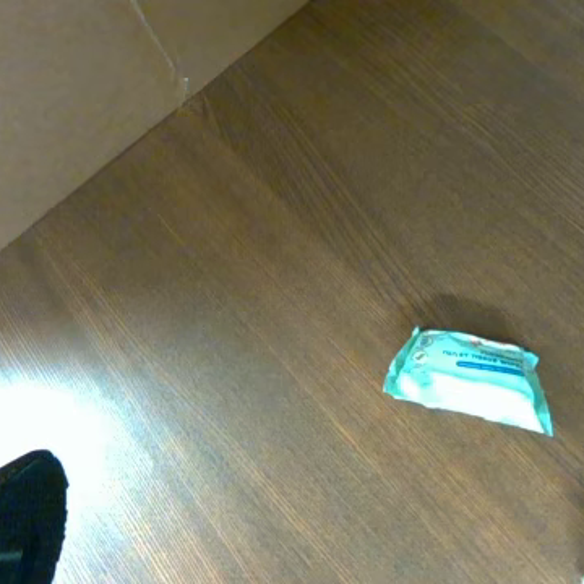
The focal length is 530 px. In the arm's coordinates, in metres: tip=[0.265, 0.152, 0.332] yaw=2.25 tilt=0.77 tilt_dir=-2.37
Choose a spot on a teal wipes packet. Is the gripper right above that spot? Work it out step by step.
Teal wipes packet: at (464, 373)
Where the gripper would land: (396, 467)
Gap right in the picture ≈ 0.052 m
Gap up in the picture ≈ 0.066 m
Picture right, in the arm's axes = (cos(yaw), sin(yaw)) = (cos(2.25), sin(2.25)) = (-0.628, 0.778)
Picture up, in the arm's axes = (-sin(yaw), cos(yaw)) = (-0.778, -0.628)
Move = gap right × picture right + gap up × picture up = 0.052 × (-0.628, 0.778) + 0.066 × (-0.778, -0.628) = (-0.084, -0.001) m
Goal = tip + move = (0.265, 0.152) + (-0.084, -0.001) = (0.181, 0.151) m
Distance to move = √((-0.084)² + (-0.001)²) = 0.084 m
Lined up (within 0.02 m)? 0.084 ≥ 0.02, so no
